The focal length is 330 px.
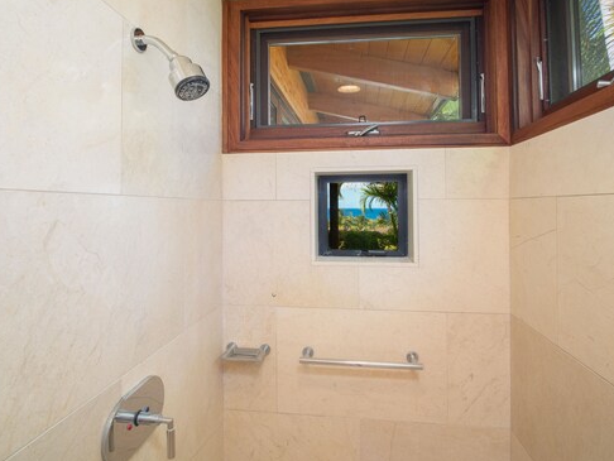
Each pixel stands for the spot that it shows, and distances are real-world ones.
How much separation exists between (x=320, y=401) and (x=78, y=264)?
1056 millimetres

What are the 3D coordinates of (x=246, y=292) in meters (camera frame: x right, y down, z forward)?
(-0.25, 0.25, 1.37)

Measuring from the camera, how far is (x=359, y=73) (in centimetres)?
139

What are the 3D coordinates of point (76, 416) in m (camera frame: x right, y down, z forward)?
(-0.45, 0.36, 0.68)

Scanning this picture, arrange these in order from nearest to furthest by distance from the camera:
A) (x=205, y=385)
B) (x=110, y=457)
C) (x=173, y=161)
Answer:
(x=110, y=457) → (x=173, y=161) → (x=205, y=385)

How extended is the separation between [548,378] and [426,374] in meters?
0.40

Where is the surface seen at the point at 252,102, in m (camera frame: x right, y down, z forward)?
(-0.24, -0.55, 1.39)

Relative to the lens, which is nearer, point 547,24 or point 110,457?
point 110,457

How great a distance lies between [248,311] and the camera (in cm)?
138

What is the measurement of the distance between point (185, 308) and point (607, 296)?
3.74 feet

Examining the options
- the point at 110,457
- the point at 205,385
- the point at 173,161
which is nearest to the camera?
the point at 110,457

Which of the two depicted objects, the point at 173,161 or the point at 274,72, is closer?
the point at 173,161

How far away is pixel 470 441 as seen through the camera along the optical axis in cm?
130

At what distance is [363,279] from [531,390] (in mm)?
656

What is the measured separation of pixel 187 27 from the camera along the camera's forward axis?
1042mm

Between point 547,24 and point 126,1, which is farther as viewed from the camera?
point 547,24

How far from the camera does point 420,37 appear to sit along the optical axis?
134cm

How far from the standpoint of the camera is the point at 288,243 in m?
1.34

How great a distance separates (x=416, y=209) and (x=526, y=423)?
2.71 ft

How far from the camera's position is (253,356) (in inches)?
51.6

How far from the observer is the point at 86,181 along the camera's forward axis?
676 millimetres

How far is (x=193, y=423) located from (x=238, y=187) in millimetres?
857

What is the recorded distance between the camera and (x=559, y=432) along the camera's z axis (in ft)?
3.24
